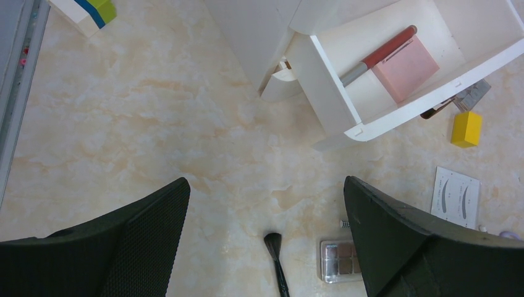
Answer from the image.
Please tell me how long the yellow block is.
around 56 mm

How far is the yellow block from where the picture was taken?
It's 409 mm away.

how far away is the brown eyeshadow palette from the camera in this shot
The brown eyeshadow palette sits about 354 mm away.

